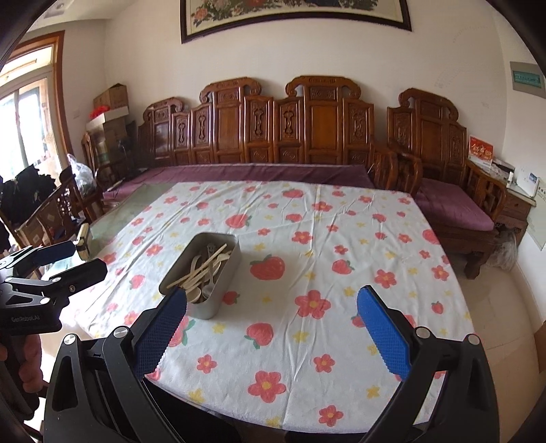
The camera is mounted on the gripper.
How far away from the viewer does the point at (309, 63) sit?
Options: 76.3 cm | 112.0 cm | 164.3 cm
112.0 cm
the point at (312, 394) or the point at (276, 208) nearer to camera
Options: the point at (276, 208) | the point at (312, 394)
the point at (312, 394)
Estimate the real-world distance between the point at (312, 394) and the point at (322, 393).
1.6 cm
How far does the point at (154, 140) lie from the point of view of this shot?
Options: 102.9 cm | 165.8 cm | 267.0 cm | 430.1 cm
165.8 cm
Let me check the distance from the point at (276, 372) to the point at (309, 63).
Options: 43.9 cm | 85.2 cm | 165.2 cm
165.2 cm
